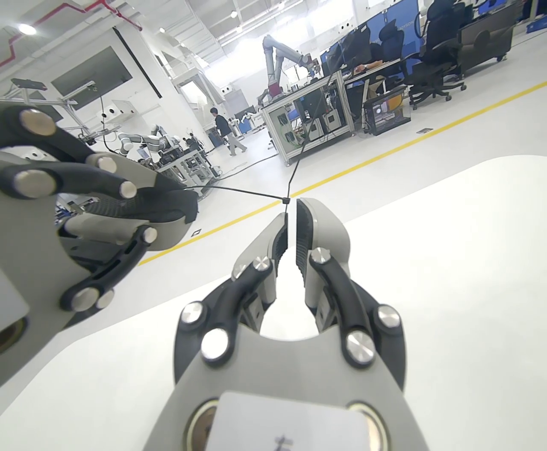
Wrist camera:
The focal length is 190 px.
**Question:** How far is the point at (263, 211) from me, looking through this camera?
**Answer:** 219.2 cm

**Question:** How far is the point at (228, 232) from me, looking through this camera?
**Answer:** 212.1 cm

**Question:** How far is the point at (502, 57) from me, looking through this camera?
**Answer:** 308.2 cm

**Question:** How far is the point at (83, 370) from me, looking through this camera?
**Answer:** 34.5 cm

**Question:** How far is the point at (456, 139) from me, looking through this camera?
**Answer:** 174.1 cm

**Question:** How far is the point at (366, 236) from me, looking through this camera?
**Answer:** 32.4 cm

